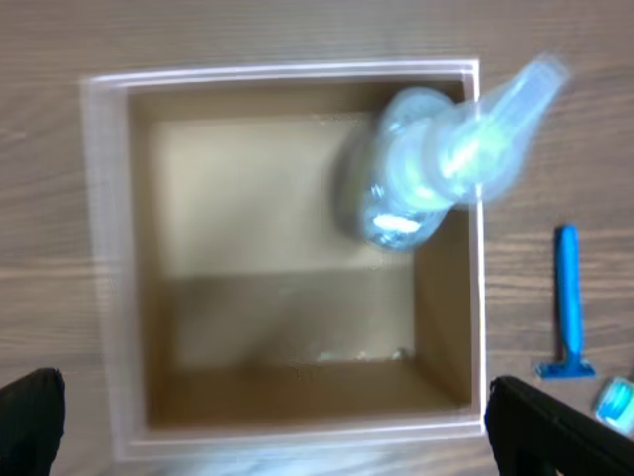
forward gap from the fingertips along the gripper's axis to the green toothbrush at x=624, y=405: 6 inches
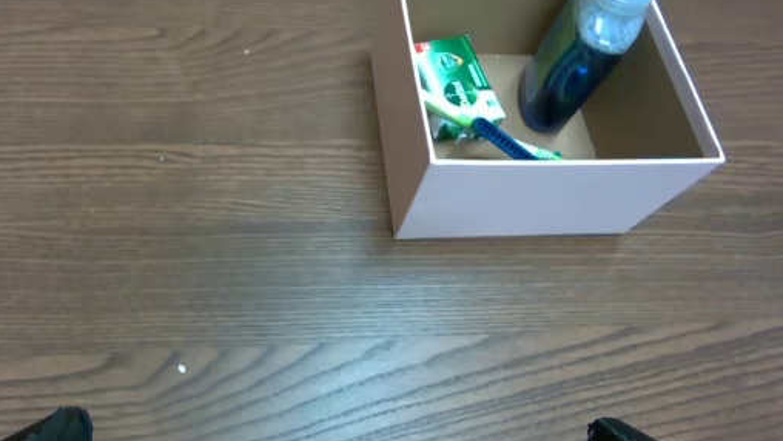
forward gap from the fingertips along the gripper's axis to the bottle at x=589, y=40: 12 inches
